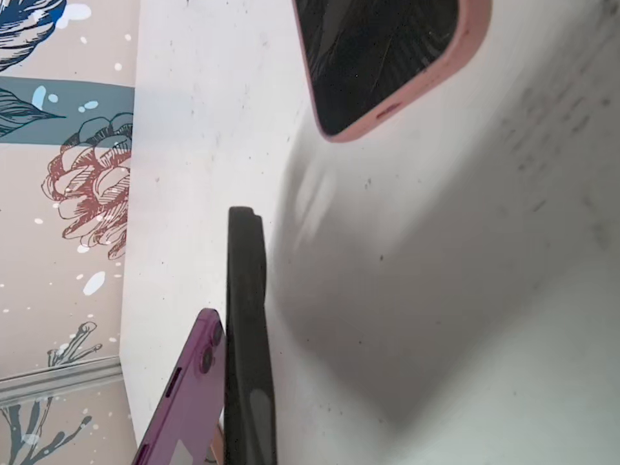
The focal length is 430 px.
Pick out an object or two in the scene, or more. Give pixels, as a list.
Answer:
- case (247,318)
- phone (166,457)

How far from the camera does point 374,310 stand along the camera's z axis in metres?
0.172

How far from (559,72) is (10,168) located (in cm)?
60.9

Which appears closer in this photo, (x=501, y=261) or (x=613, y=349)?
(x=613, y=349)

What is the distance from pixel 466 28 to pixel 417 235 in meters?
0.059

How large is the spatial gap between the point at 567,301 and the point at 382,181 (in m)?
0.072

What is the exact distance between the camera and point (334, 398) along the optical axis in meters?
0.201

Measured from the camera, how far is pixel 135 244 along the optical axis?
60.4cm

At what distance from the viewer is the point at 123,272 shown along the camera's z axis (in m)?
0.738

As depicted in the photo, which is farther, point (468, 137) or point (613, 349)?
point (468, 137)

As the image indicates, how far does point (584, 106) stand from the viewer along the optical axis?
10.6 centimetres

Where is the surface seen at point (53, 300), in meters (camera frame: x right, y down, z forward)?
(-0.451, 0.112, 0.722)

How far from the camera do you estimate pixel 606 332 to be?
104 millimetres

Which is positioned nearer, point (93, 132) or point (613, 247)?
point (613, 247)

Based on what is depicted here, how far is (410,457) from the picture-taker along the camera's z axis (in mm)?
161

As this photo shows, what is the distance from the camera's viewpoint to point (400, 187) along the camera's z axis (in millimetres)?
156

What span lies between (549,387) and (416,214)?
0.061 m

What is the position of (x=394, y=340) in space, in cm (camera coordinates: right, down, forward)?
(3.1, 3.8, 16.4)
